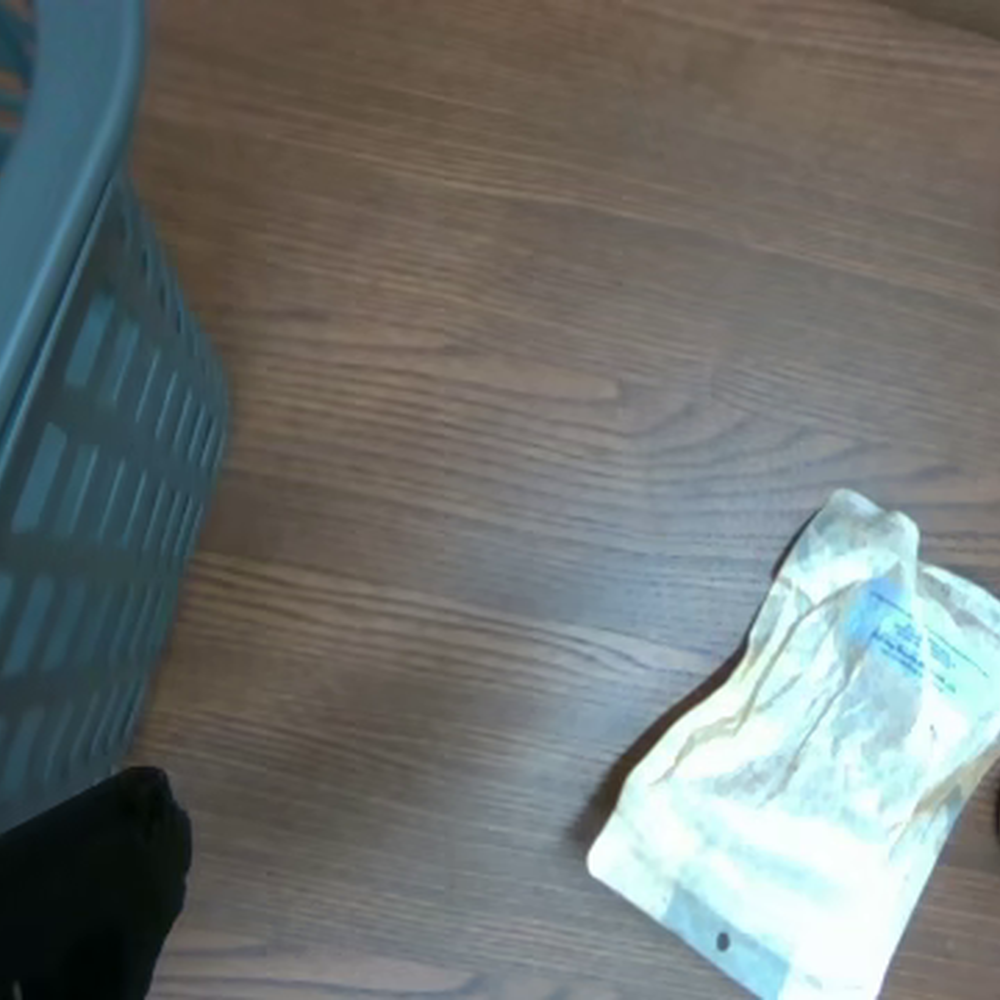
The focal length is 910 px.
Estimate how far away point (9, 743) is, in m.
0.246
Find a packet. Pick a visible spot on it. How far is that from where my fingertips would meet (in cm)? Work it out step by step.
Where the fingertips would meet: at (616, 822), depth ≈ 9.5 cm
Packet: at (793, 801), depth ≈ 41.3 cm
Forward = object depth − fingertip depth = 41.3 − 9.5 = 31.8 cm
Right of the fingertips ≈ 7.8 cm
Down from the fingertips ≈ 10.3 cm
Distance = √(forward² + right² + down²) = √(31.8² + 7.8² + 10.3²) = 34.3 cm
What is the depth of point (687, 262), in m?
0.471
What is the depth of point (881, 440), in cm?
47.3
